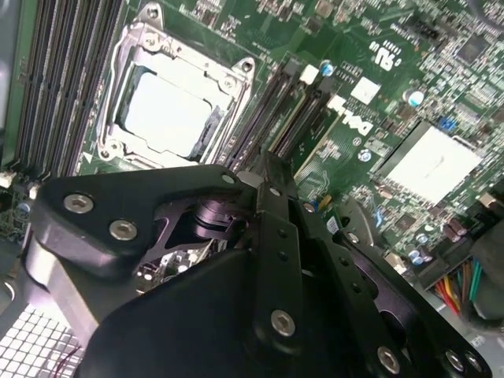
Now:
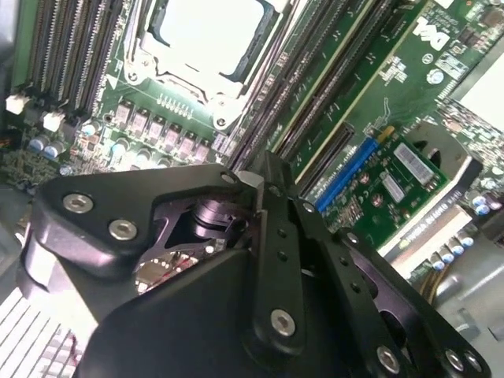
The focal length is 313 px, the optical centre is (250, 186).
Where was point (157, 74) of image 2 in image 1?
[125, 153]
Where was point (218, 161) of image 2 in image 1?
hidden
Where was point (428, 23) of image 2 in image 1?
[353, 114]
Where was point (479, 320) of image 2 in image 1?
hidden
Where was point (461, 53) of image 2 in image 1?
[385, 137]
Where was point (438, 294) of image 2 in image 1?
hidden
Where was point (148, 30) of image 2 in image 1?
[115, 121]
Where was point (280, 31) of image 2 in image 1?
[228, 121]
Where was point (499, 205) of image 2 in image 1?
[430, 257]
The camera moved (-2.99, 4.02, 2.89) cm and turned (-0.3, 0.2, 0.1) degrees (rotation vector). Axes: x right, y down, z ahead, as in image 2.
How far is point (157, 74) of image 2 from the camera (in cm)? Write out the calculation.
Same point in image 1: (125, 153)
Lens distortion: small
With the camera's turn undone = (125, 153) rotated by (0.3, -0.2, -0.1) degrees = (124, 152)
Disparity in y = 152 - 74 = 78 px
Pixels from centre = 152 - 186 = -34 px
Depth = (focal length * move down - pixels from centre * move ahead) / disparity = (313 * 4.02 - (-34) * 2.89) / 78 = (1258.26 - (-98.26)) / 78 = 1356.52 / 78 = 17.4 cm
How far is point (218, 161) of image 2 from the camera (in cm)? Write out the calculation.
Same point in image 1: hidden, so can't triangulate
Depth ≈ 20.4 cm
